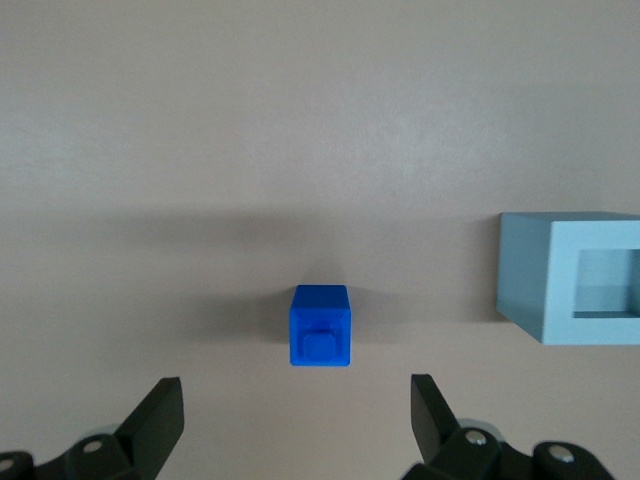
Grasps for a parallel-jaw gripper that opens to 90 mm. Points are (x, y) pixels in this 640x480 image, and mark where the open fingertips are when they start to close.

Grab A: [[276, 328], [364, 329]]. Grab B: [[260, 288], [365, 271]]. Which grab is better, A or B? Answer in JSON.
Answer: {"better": "A", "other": "slips"}

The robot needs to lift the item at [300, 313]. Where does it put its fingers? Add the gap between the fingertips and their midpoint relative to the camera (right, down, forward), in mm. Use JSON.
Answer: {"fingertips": [[278, 325], [362, 325]], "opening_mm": 67, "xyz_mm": [-3, 67, 304]}

